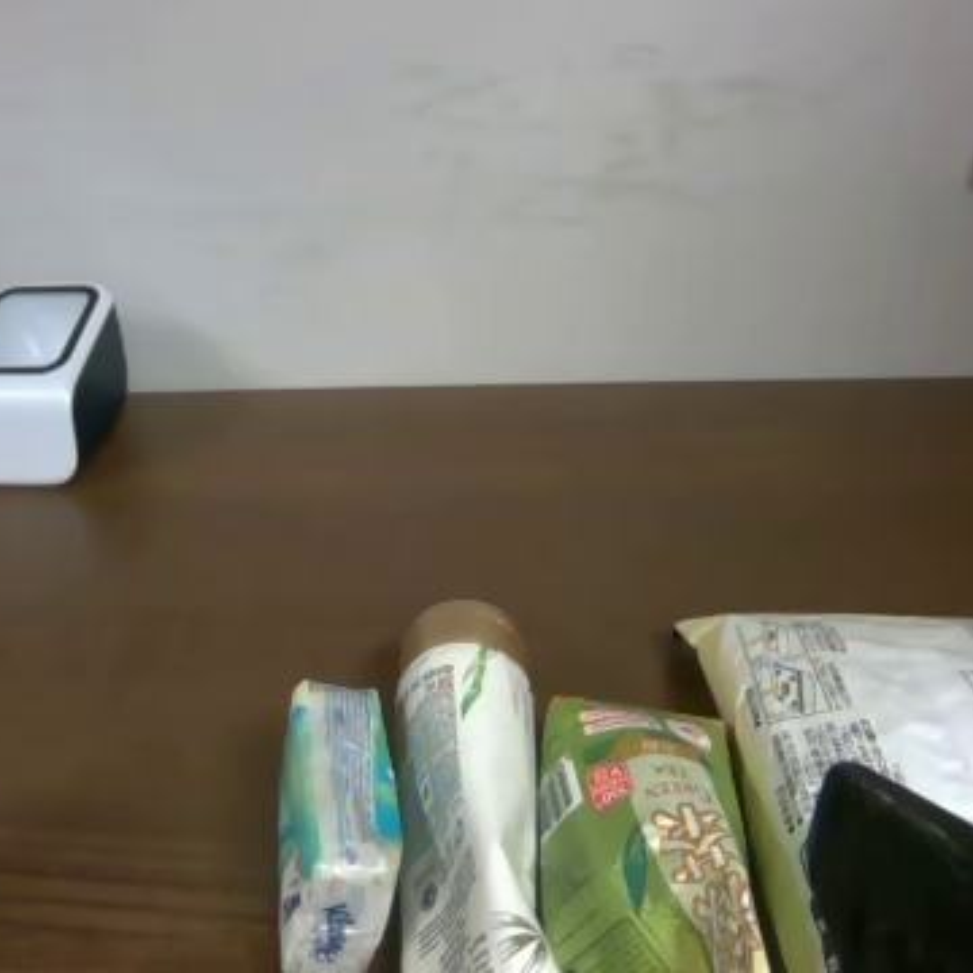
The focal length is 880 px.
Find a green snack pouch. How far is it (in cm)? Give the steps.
Position in the image: (644, 874)
Opposite edges: (541, 835), (741, 835)
Apparent size = 741 − 541 = 200 px
True size ≈ 5.6 cm
Depth = focal length × true size ÷ apparent size = 880 × 5.6 ÷ 200 = 24.6 cm
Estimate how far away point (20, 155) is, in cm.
57.3
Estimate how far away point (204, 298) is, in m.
0.614
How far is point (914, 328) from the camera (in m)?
0.594
